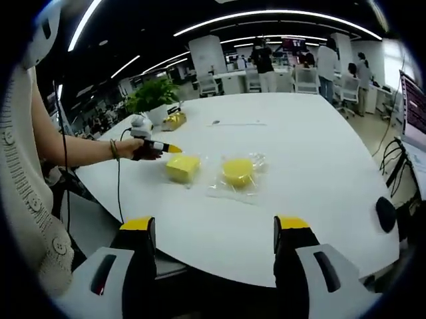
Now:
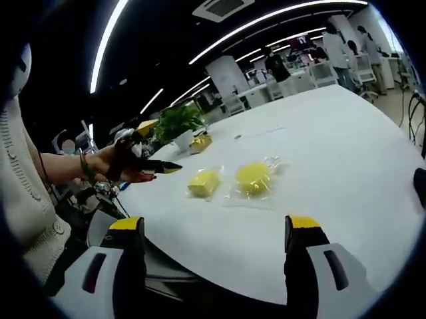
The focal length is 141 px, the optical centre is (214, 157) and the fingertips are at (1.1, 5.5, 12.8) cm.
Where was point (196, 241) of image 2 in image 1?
[182, 231]
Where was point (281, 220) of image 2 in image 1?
[270, 220]
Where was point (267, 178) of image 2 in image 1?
[255, 175]
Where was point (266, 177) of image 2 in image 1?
[253, 174]
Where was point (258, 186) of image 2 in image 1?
[245, 181]
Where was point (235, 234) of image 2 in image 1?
[223, 227]
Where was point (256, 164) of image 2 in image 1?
[243, 159]
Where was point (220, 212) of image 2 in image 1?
[205, 201]
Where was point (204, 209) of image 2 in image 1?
[186, 196]
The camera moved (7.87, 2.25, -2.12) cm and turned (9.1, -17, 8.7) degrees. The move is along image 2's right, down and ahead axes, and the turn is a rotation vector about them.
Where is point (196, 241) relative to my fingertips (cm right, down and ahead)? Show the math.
In image 1: (182, 231)
Lens distortion: large, but it mostly cancels out here
Without the rotation = (182, 231) rotated by (-9.1, 17, -8.7) degrees = (238, 263)
Disparity in x = 238 - 196 = 42 px
Pixels from centre = 238 - 214 = 24 px
Depth = (focal length * move right - pixels from centre * move ahead) / disparity = (141 * 7.87 - 24 * (-2.12)) / 42 = (1109.67 - (-50.88)) / 42 = 1160.55 / 42 = 27.6 cm
Right of the camera ≈ -3.9 cm
Down from the camera ≈ 19.2 cm
Offset = (right, down, depth) - fingertips = (-3.9, 19.2, 27.6) - (1.1, 5.5, 12.8) = (-5.0, 13.7, 14.8) cm
Between the fingers? no
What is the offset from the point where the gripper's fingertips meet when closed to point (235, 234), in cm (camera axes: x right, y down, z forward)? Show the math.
In image 1: (223, 227)
Lens distortion: large, but it mostly cancels out here
Without the rotation = (223, 227) rotated by (-9.1, 17, -8.7) degrees = (285, 259)
Disparity in x = 285 - 235 = 50 px
Pixels from centre = 285 - 214 = 71 px
Depth = (focal length * move right - pixels from centre * move ahead) / disparity = (141 * 7.87 - 71 * (-2.12)) / 50 = (1109.67 - (-150.52)) / 50 = 1260.19 / 50 = 25.2 cm
Right of the camera ≈ 4.3 cm
Down from the camera ≈ 15.8 cm
Offset = (right, down, depth) - fingertips = (4.3, 15.8, 25.2) - (1.1, 5.5, 12.8) = (3.2, 10.3, 12.4) cm
Between the fingers? no
